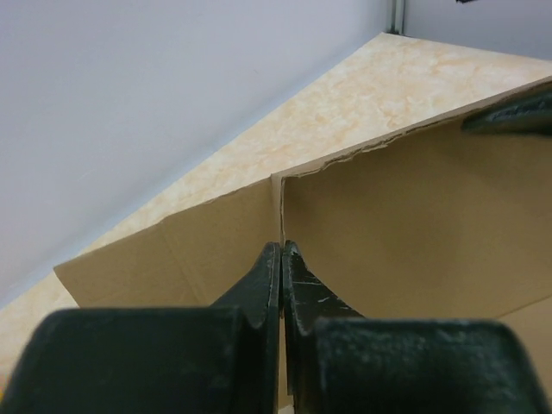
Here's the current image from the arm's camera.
Comparing the spot at pixel <213, 126> and the spot at pixel <174, 217>, the smaller distance from the camera belongs to the spot at pixel <174, 217>.
Along the optical axis, the spot at pixel <523, 71> lies beyond the thin cardboard at <414, 233> by 27.0 centimetres.
The spot at pixel <396, 247> sits 21.2 centimetres from the camera.
Comparing the spot at pixel <126, 32> and the spot at pixel <534, 333>, the more distant object is the spot at pixel <126, 32>.
The camera sees the spot at pixel <59, 64> at a depth of 32.8 centimetres.
Taking depth into account, the thin cardboard at <414, 233> and the spot at pixel <523, 71> are 43.6 centimetres apart.
